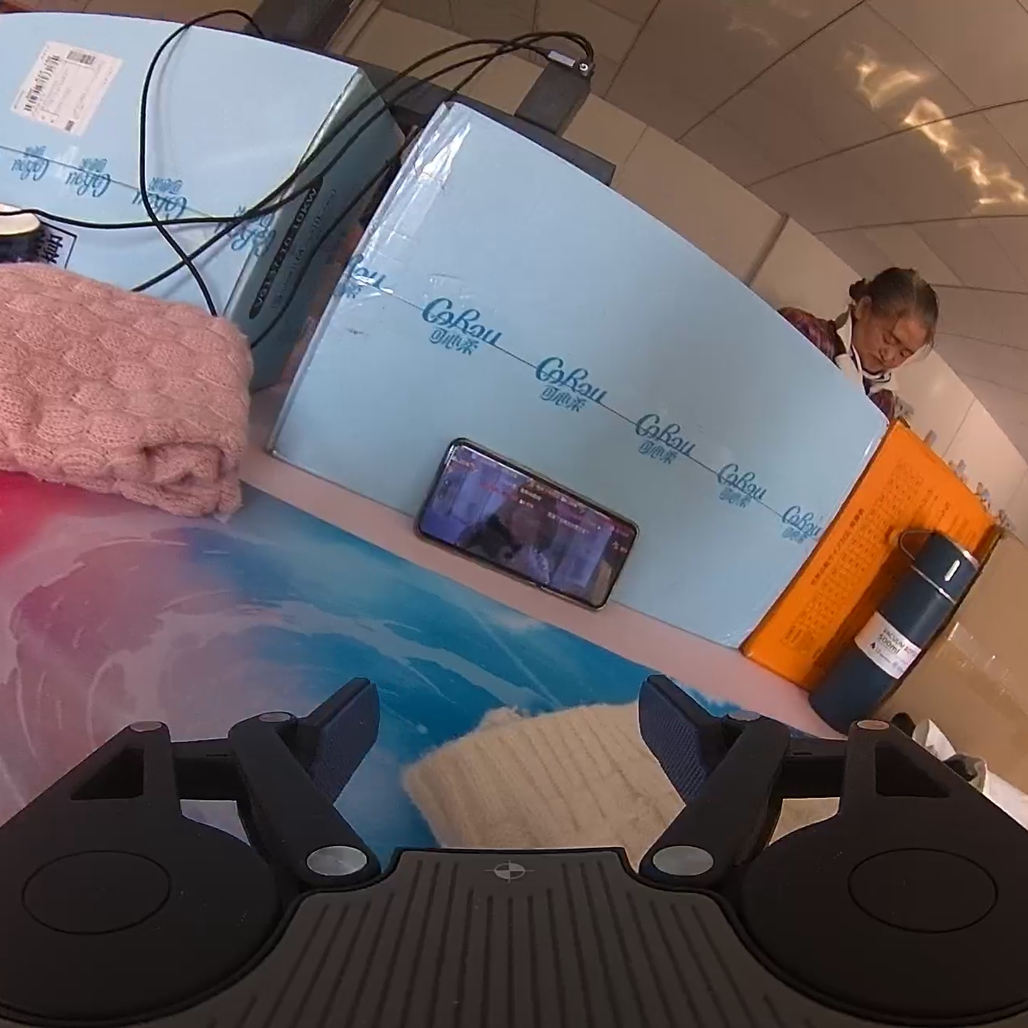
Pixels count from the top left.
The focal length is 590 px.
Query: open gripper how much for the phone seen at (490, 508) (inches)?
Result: 2.9 inches
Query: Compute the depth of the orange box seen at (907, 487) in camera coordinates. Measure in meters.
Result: 0.499 meters
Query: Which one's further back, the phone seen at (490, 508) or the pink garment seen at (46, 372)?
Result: the phone
